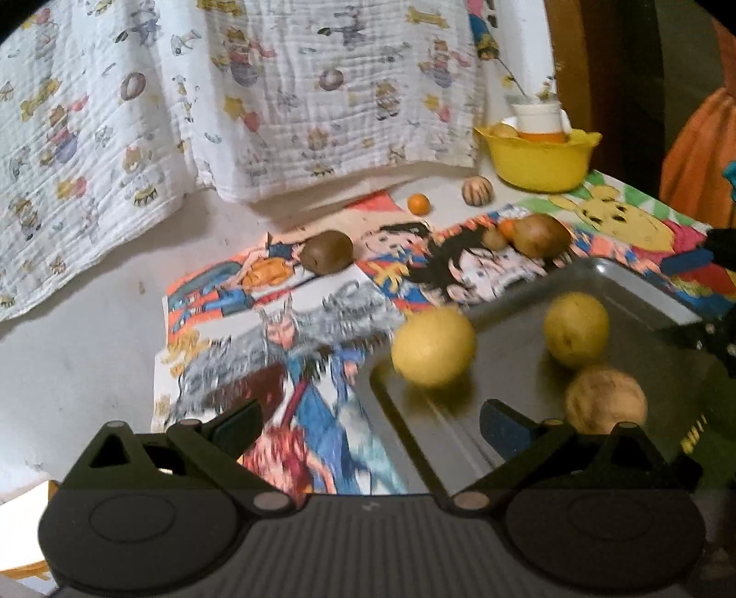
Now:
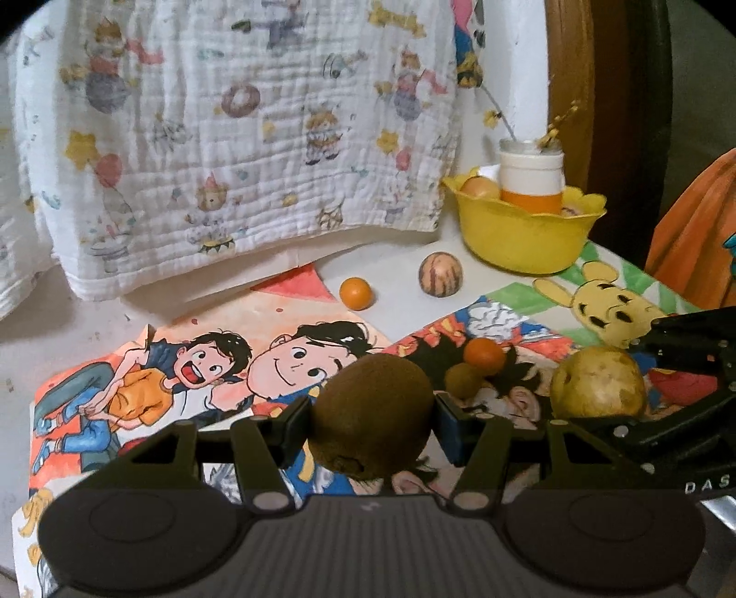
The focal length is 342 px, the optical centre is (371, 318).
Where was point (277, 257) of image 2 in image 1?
[361, 183]
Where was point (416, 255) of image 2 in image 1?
[460, 183]
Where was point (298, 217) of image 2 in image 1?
[375, 155]
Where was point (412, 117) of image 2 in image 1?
[447, 84]
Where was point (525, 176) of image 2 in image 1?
[533, 120]
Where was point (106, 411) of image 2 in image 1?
[240, 284]
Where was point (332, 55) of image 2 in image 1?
[386, 47]
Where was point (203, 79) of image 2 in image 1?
[304, 66]
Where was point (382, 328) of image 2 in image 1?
[438, 223]
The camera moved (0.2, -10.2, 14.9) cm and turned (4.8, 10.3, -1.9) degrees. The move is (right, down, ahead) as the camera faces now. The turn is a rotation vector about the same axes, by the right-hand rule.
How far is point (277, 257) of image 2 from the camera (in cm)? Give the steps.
In image 1: (361, 183)
Lens distortion: too large to triangulate
Depth by eye ≈ 34.9 cm
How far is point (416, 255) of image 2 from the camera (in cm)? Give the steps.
In image 1: (460, 183)
Lens distortion: too large to triangulate
Depth by eye ≈ 45.4 cm
